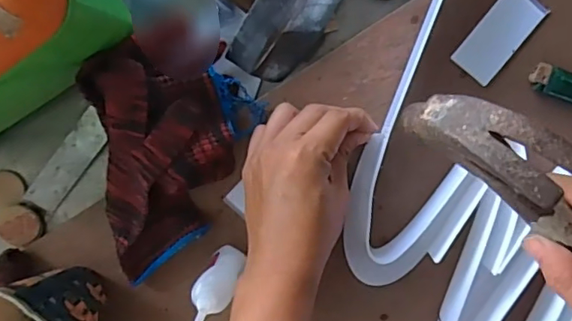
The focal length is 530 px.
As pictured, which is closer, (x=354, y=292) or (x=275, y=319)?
(x=275, y=319)

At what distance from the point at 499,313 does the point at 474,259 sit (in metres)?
0.046

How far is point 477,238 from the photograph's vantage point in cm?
41.9

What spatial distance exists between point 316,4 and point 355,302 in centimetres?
25.3

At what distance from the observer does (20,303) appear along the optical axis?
374mm

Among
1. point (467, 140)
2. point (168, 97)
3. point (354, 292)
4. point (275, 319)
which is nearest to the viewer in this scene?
point (467, 140)

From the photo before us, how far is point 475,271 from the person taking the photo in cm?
41.6

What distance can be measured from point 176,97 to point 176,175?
5.9 centimetres

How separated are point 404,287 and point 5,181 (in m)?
0.351

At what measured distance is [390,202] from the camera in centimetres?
45.1

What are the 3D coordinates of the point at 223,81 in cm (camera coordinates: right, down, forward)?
(-4.6, -6.1, 41.3)

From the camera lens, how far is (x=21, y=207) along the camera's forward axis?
474 mm

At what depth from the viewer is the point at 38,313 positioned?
377 mm

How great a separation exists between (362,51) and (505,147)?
0.207m

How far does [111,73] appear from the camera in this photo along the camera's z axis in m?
0.389

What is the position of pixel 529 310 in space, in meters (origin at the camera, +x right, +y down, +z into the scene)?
(0.212, 0.130, 0.442)

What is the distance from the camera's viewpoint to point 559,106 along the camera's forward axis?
16.75 inches

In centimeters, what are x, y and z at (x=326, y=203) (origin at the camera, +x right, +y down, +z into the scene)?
(3.0, 3.0, 37.7)

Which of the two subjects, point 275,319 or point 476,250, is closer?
point 275,319

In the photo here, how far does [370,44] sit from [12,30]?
256 mm

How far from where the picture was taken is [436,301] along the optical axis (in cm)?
45.2

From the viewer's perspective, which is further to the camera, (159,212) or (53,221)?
(53,221)

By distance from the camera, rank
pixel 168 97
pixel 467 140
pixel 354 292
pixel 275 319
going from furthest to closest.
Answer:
1. pixel 354 292
2. pixel 168 97
3. pixel 275 319
4. pixel 467 140
